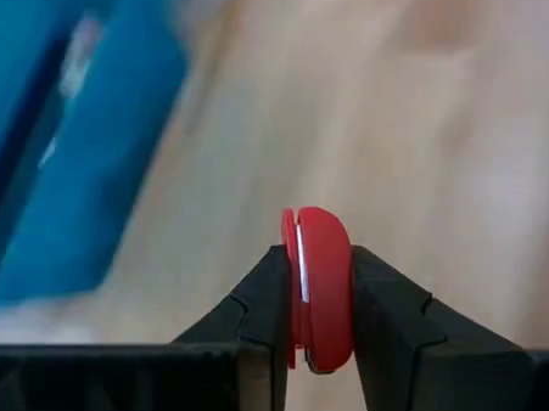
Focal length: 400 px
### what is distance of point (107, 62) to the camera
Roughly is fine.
19 cm

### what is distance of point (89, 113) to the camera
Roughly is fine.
19 cm

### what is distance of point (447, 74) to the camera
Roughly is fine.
19 cm

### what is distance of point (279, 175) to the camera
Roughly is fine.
21 cm

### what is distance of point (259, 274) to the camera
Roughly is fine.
9 cm

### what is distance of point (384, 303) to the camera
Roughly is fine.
7 cm

